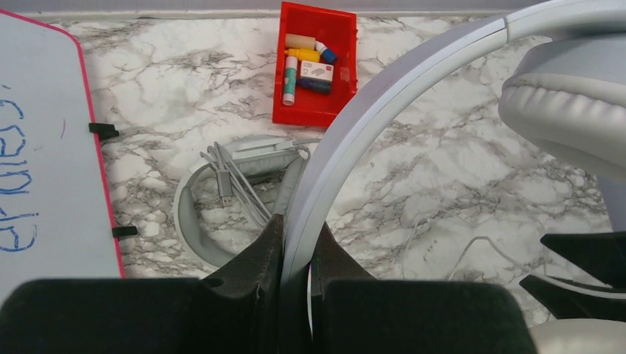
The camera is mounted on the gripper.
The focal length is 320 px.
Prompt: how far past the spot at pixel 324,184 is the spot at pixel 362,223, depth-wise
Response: Approximately 43.0cm.

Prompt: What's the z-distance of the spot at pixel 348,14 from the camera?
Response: About 50.3cm from the camera.

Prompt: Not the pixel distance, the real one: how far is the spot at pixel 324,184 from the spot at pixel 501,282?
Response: Straight line: 57.8cm.

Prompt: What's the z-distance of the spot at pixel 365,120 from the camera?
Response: Around 8.6cm.

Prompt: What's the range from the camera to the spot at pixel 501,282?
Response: 54.2cm, roughly.

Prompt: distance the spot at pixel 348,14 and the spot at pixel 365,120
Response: Straight line: 48.7cm.

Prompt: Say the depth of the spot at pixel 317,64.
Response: About 54.4cm.

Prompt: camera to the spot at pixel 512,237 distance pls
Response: About 56.3cm from the camera.

